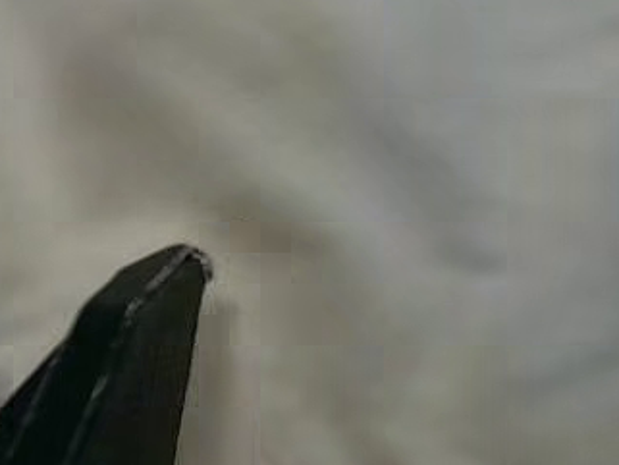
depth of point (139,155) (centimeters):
12.7
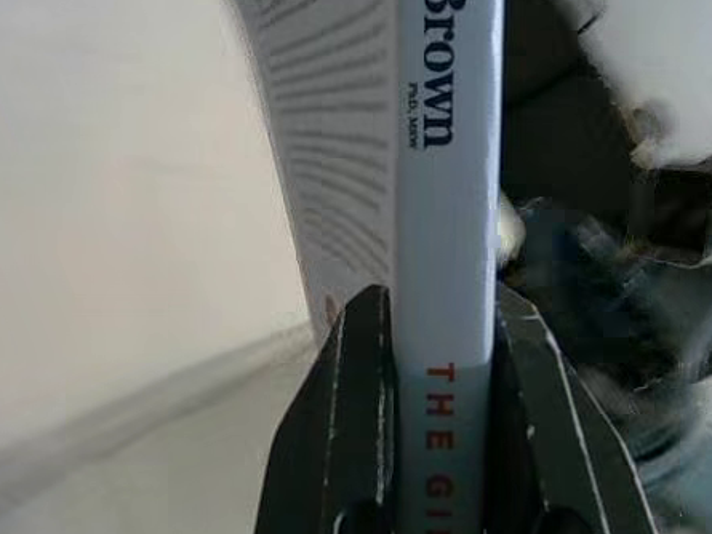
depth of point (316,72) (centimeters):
12.5
